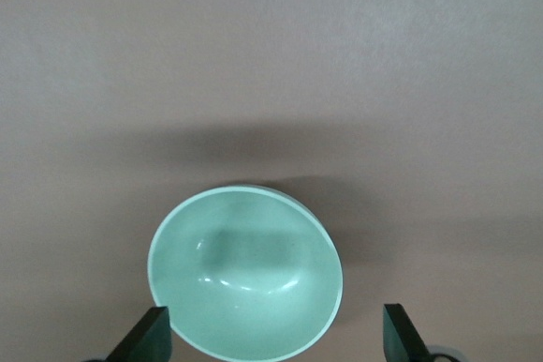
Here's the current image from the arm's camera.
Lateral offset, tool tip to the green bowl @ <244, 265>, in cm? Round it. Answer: 4 centimeters left.
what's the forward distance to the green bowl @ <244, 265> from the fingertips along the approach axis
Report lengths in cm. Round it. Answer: 14 centimeters.
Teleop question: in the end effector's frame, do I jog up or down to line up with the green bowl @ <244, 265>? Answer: Down.
